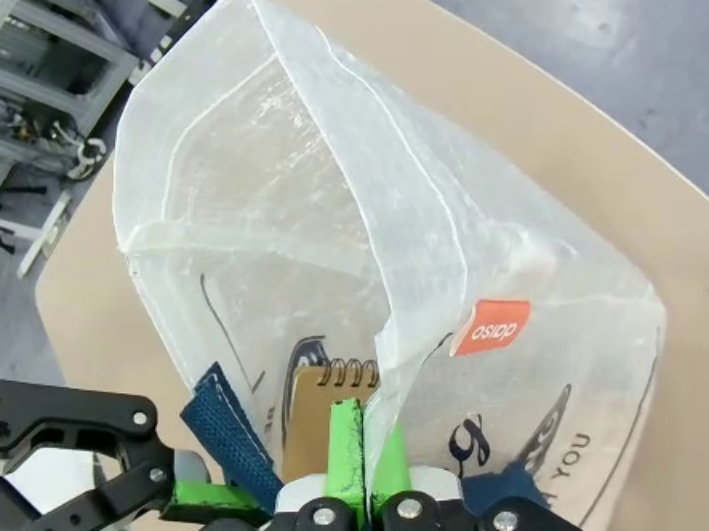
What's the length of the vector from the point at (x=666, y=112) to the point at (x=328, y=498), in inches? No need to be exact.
The distance is about 53 in.
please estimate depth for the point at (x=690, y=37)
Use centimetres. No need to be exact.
Approximately 117 cm.
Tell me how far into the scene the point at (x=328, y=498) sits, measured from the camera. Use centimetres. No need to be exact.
It's roughly 10 cm from the lens.
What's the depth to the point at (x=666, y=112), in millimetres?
Close to 1179 mm.
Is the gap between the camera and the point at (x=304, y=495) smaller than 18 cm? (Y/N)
Y
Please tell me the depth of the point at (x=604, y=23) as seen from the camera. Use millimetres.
1291 mm or so.
